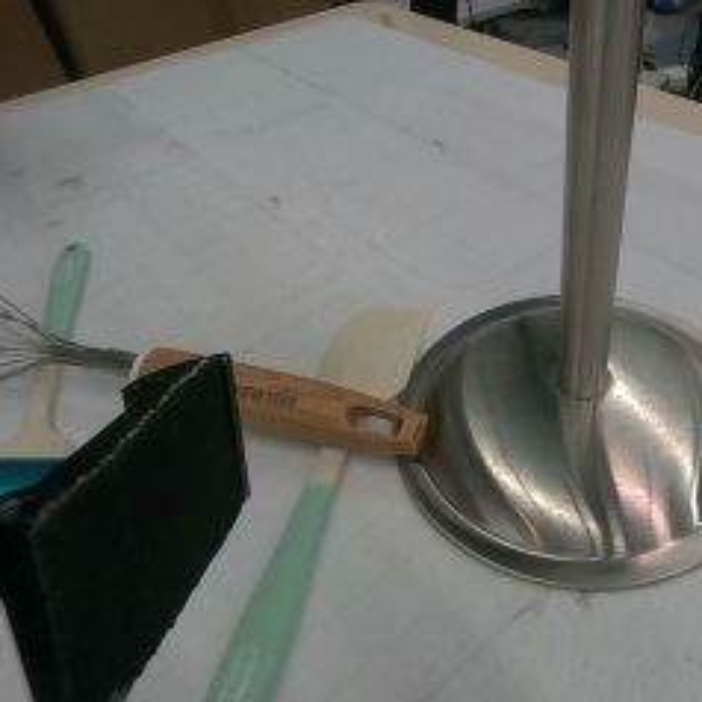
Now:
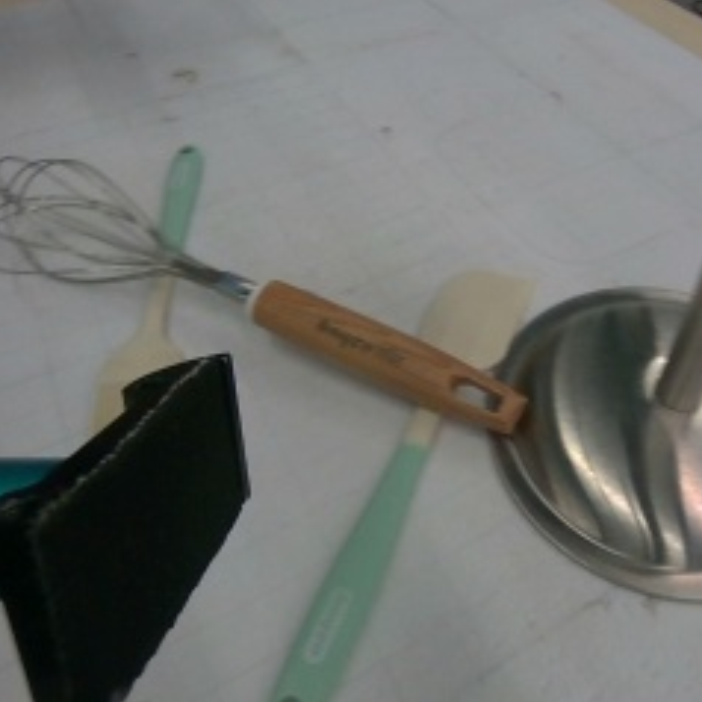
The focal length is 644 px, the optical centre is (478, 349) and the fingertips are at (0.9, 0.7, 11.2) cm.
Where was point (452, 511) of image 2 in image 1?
[366, 545]
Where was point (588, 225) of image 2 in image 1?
[481, 250]
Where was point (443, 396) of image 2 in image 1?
[342, 429]
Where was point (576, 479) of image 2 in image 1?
[493, 486]
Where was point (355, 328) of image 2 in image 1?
[244, 378]
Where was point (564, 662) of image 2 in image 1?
[500, 678]
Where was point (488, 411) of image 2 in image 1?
[391, 436]
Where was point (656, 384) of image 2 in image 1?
[558, 378]
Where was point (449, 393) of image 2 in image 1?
[348, 425]
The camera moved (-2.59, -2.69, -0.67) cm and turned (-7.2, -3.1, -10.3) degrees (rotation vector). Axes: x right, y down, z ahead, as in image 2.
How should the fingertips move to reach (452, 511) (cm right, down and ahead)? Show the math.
Match in image 1: (366, 545)
Lens distortion: small
With the camera's turn undone = (366, 545) rotated by (7.2, 3.1, 10.3) degrees = (379, 439)
Shift in x = 379 - 452 = -73 px
Pixels from centre = 379 - 478 = -99 px
Depth = (focal length * move right - pixels from centre * move ahead) / shift = (644 * (-2.59) - (-99) * (-0.67)) / (-73) = (-1667.96 - 66.33) / (-73) = -1734.29 / (-73) = 23.8 cm
Right of the camera = (x - centre x) * depth / focal length = (452 - 478) * 23.8 / 644 = -1.0 cm
Down from the camera = (y - centre y) * depth / focal length = (511 - 349) * 23.8 / 644 = 6.0 cm
Offset = (right, down, depth) - fingertips = (-1.0, 6.0, 23.8) - (0.9, 0.7, 11.2) = (-1.9, 5.3, 12.6) cm
Between the fingers? no
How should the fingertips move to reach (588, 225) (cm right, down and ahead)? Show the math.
Match in image 1: (481, 250)
Lens distortion: small
With the camera's turn undone = (481, 250) rotated by (7.2, 3.1, 10.3) degrees = (542, 171)
Shift in y = 171 - 225 = -54 px
Pixels from centre = 171 - 349 = -178 px
Depth = (focal length * move down - pixels from centre * move ahead) / shift = (644 * (-2.69) - (-178) * (-0.67)) / (-54) = (-1732.36 - 119.26) / (-54) = -1851.62 / (-54) = 34.3 cm
Right of the camera = (x - centre x) * depth / focal length = (588 - 478) * 34.3 / 644 = 5.9 cm
Down from the camera = (y - centre y) * depth / focal length = (225 - 349) * 34.3 / 644 = -6.6 cm
Offset = (right, down, depth) - fingertips = (5.9, -6.6, 34.3) - (0.9, 0.7, 11.2) = (5.0, -7.3, 23.1) cm
Between the fingers? no
